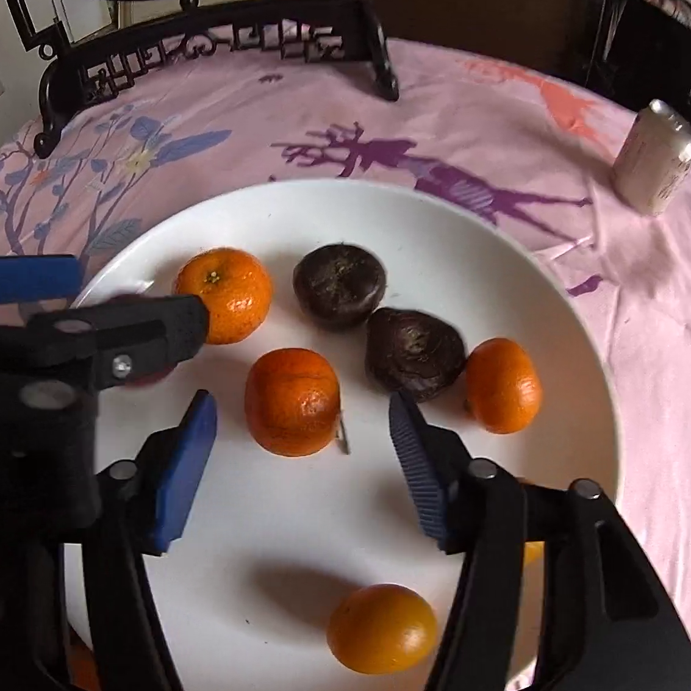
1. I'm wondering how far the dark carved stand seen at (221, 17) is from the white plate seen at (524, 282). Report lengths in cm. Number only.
35.7
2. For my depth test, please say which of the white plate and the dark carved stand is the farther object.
dark carved stand
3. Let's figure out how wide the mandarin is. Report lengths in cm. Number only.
3.3
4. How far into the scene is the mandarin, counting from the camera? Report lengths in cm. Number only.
12.0
